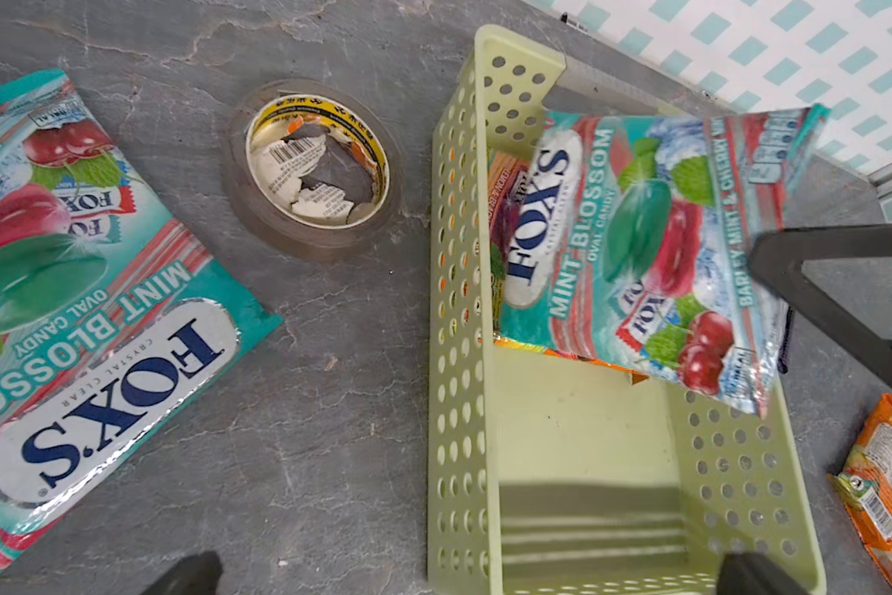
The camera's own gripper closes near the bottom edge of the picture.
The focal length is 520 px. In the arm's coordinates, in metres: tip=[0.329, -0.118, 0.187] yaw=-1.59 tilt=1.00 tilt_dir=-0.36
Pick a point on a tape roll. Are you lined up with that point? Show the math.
Tape roll: pixel (319, 239)
Spot straight below the gripper: (284, 569)
Offset right in the picture ≈ -0.008 m (as if seen from straight overhead; perspective puts the point's pixel right of the landing spot)
Offset up in the picture ≈ 0.149 m
Picture right, in the arm's axes = (cos(yaw), sin(yaw)) = (cos(-1.59), sin(-1.59)) = (-0.019, -1.000)
Picture up, in the arm's axes = (-sin(yaw), cos(yaw)) = (1.000, -0.019)
Move = offset right × picture right + offset up × picture up = -0.008 × (-0.019, -1.000) + 0.149 × (1.000, -0.019) = (0.149, 0.005) m
Target = tip + move = (0.329, -0.118) + (0.149, 0.005) = (0.478, -0.113) m
Length of the move = √(0.149² + 0.005²) = 0.149 m
Lined up (within 0.02 m)? 0.149 ≥ 0.02, so no
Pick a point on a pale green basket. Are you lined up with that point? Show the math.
Pale green basket: pixel (602, 484)
Spot straight below the gripper: (284, 569)
Offset right in the picture ≈ 0.190 m
Offset up in the picture ≈ 0.045 m
Picture right, in the arm's axes = (cos(yaw), sin(yaw)) = (cos(-1.59), sin(-1.59)) = (-0.019, -1.000)
Picture up, in the arm's axes = (-sin(yaw), cos(yaw)) = (1.000, -0.019)
Move = offset right × picture right + offset up × picture up = 0.190 × (-0.019, -1.000) + 0.045 × (1.000, -0.019) = (0.041, -0.191) m
Target = tip + move = (0.329, -0.118) + (0.041, -0.191) = (0.370, -0.309) m
Length of the move = √(0.041² + (-0.191)²) = 0.195 m
Lined up (within 0.02 m)? 0.195 ≥ 0.02, so no
